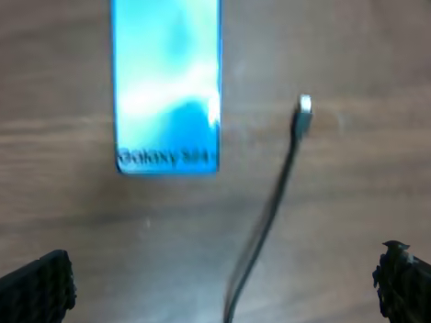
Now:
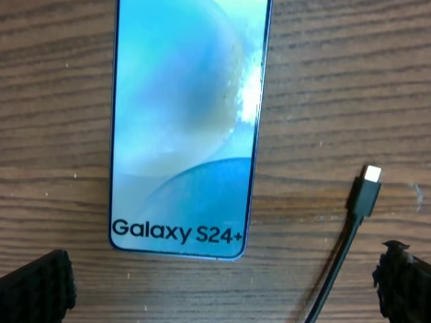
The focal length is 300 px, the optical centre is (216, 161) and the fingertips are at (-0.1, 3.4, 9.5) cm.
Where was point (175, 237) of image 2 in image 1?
[166, 159]
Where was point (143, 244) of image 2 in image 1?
[143, 168]
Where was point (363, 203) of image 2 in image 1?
[300, 126]
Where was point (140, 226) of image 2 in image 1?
[139, 152]
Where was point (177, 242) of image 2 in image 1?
[168, 164]
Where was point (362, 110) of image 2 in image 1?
[293, 55]
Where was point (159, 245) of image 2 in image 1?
[155, 168]
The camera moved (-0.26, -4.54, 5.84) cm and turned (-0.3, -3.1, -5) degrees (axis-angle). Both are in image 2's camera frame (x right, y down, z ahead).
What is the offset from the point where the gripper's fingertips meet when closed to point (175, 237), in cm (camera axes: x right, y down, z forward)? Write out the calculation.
In image 1: (166, 159)
Lens distortion: small
Without the rotation = (166, 159) rotated by (0.3, 3.1, 5) degrees = (183, 154)
Shift in y = 154 - 237 = -83 px
Pixels from centre = 154 - 161 = -7 px
Depth = (focal length * move down - pixels from centre * move ahead) / shift = (300 * (-4.54) - (-7) * 5.84) / (-83) = (-1362 - (-40.88)) / (-83) = -1321.12 / (-83) = 15.9 cm
Right of the camera = (x - centre x) * depth / focal length = (175 - 216) * 15.9 / 300 = -2.2 cm
Down from the camera = (y - centre y) * depth / focal length = (237 - 161) * 15.9 / 300 = 4.0 cm
From the fingertips = (right, down, depth) - fingertips = (-2.2, 4.0, 15.9) - (-0.1, 3.4, 9.5) = (-2.1, 0.6, 6.4) cm
Between the fingers? no
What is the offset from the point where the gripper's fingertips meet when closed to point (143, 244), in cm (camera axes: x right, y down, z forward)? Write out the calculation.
In image 1: (143, 168)
Lens distortion: small
Without the rotation = (143, 168) rotated by (0.3, 3.1, 5) degrees = (160, 161)
Shift in y = 161 - 244 = -83 px
Pixels from centre = 161 - 161 = 0 px
Depth = (focal length * move down - pixels from centre * move ahead) / shift = (300 * (-4.54) - 0 * 5.84) / (-83) = (-1362 - 0) / (-83) = -1362 / (-83) = 16.4 cm
Right of the camera = (x - centre x) * depth / focal length = (143 - 216) * 16.4 / 300 = -4.0 cm
Down from the camera = (y - centre y) * depth / focal length = (244 - 161) * 16.4 / 300 = 4.5 cm
From the fingertips = (right, down, depth) - fingertips = (-4.0, 4.5, 16.4) - (-0.1, 3.4, 9.5) = (-3.9, 1.1, 6.9) cm
Between the fingers? no
